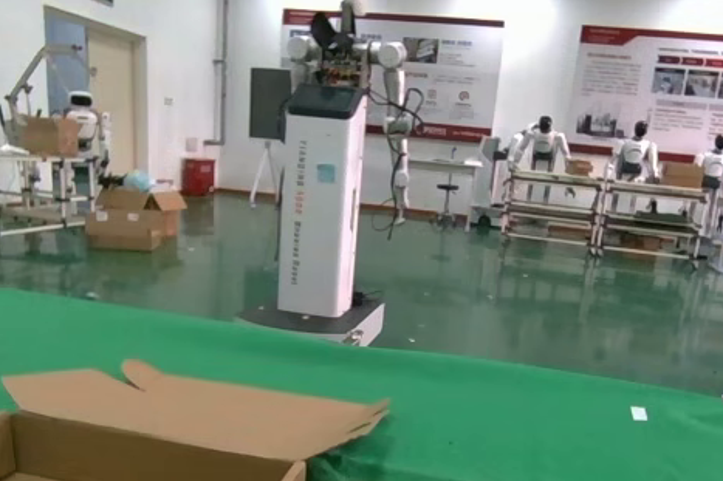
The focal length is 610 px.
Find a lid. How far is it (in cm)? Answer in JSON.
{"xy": [237, 418], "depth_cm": 57.8}
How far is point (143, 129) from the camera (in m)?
6.23
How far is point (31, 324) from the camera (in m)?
0.80
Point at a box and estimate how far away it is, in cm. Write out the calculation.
Location: (130, 220)
Opposite edges: (87, 217), (179, 223)
Size in the image = sqrt((179 - 87)**2 + (223 - 217)**2) = 92 px
True size ~ 72.2 cm
Depth = focal length * true size / size in the image = 610 * 72.2 / 92 = 478.7 cm
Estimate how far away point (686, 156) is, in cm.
625.5
